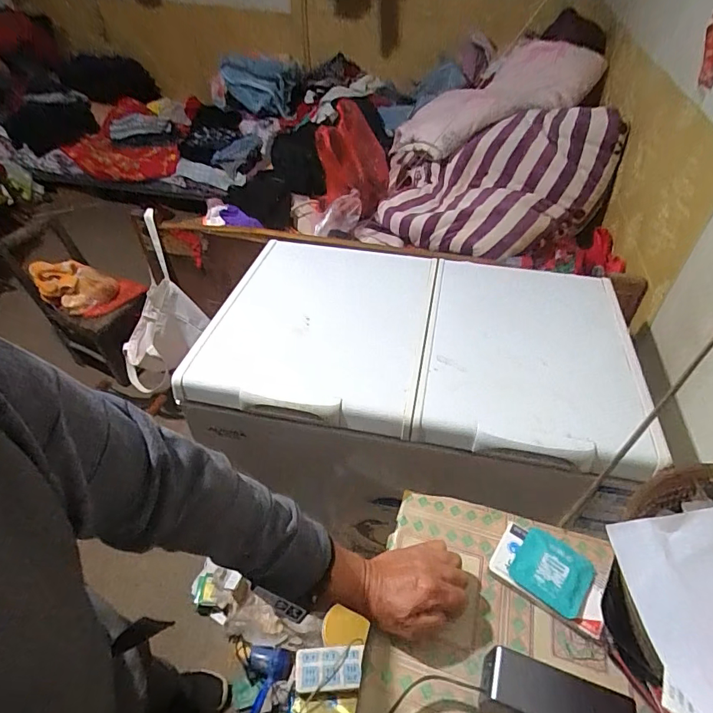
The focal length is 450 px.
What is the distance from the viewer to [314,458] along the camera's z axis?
56.69 inches

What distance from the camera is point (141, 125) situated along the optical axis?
7.816 feet

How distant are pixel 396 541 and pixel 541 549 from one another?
6.79 inches

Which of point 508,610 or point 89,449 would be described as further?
point 508,610

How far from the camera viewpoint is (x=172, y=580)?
1.324 meters

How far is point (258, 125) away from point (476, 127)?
3.871 feet

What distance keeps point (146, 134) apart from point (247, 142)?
556mm

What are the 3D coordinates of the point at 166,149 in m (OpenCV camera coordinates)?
(-1.002, -1.092, 2.398)

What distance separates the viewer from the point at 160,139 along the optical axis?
236.4cm

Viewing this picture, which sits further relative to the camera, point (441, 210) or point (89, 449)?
point (441, 210)

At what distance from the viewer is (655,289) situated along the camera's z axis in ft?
3.867

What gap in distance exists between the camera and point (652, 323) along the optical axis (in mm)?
1173

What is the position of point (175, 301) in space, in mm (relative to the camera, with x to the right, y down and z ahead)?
(-622, -190, 1566)

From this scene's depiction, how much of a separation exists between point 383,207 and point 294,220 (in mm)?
357

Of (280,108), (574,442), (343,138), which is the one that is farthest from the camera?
(280,108)

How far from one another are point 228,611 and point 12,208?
7.333 ft

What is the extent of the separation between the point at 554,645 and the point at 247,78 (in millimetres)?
2392

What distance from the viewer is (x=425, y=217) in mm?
1624

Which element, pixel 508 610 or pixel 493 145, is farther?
pixel 493 145

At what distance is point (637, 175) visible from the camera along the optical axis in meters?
1.469

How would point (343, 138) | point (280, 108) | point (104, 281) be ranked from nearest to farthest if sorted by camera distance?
point (343, 138), point (104, 281), point (280, 108)

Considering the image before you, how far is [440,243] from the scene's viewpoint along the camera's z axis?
5.018 ft

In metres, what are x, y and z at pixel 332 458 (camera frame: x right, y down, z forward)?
(-0.076, 0.319, 1.419)
